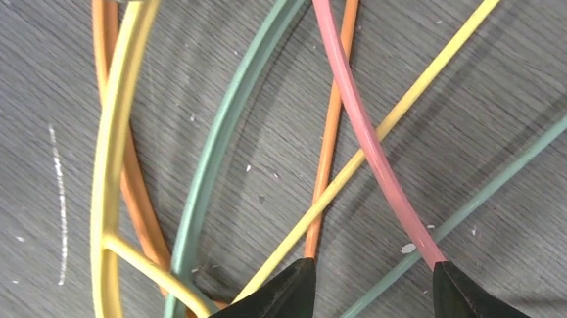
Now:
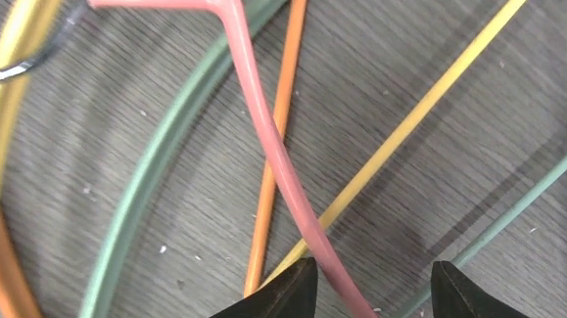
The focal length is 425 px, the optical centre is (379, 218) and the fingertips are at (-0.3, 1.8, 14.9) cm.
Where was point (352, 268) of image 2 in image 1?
[408, 186]
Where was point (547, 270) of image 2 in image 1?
out of view
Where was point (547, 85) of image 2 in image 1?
out of view
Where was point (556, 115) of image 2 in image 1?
out of view
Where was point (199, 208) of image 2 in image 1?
[277, 132]
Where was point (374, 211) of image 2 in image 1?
[429, 133]
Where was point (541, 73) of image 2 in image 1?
out of view
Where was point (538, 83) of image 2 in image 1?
out of view
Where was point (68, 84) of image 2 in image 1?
[181, 32]
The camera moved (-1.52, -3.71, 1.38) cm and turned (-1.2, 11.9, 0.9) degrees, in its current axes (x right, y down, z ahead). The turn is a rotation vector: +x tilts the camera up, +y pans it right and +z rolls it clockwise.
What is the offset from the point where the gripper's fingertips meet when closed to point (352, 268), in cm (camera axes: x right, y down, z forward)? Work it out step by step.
In image 1: (408, 186)
Lens distortion: small
Without the rotation = (408, 186) rotated by (1.2, -11.9, -0.9) degrees = (319, 177)
Shift in y = 177 − 268 = -91 px
Pixels from centre = 177 − 218 = -41 px
Depth = (focal length × move down − pixels from centre × move ahead) / shift = (425 × (-3.71) − (-41) × 1.38) / (-91) = (-1576.75 − (-56.58)) / (-91) = -1520.17 / (-91) = 16.7 cm
Right of the camera = (x − centre x) × depth / focal length = (352 − 379) × 16.7 / 425 = -1.1 cm
Down from the camera = (y − centre y) × depth / focal length = (268 − 218) × 16.7 / 425 = 2.0 cm
Offset = (right, down, depth) − fingertips = (-1.1, 2.0, 16.7) − (-0.3, 1.8, 14.9) = (-0.8, 0.2, 1.8) cm
Between the fingers? maybe
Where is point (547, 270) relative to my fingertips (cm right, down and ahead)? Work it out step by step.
In image 1: out of view, so can't triangulate
Depth by eye ≈ 17.3 cm
Right of the camera = (x − centre x) × depth / focal length = (547 − 379) × 17.3 / 425 = 6.8 cm
Down from the camera = (y − centre y) × depth / focal length = (270 − 218) × 17.3 / 425 = 2.1 cm
Offset = (right, down, depth) − fingertips = (6.8, 2.1, 17.3) − (-0.3, 1.8, 14.9) = (7.1, 0.3, 2.4) cm
Between the fingers? no
